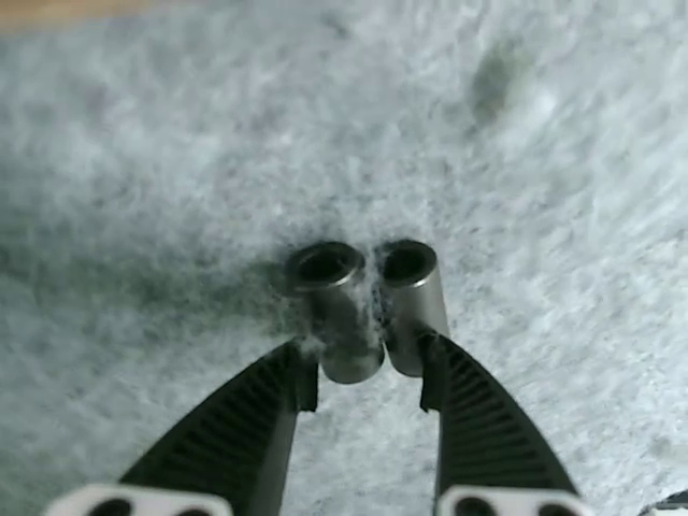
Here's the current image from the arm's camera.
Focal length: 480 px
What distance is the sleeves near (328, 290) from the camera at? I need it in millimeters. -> Approx. 102 millimeters.
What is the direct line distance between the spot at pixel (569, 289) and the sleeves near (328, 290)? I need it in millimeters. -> Approx. 72 millimeters.
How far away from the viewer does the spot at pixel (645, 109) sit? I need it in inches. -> Approx. 4.1 inches.
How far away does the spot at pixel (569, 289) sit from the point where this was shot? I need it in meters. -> Approx. 0.134 meters.
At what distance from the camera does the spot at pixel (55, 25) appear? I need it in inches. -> Approx. 3.1 inches.
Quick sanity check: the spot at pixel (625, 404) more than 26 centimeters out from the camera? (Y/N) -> N.
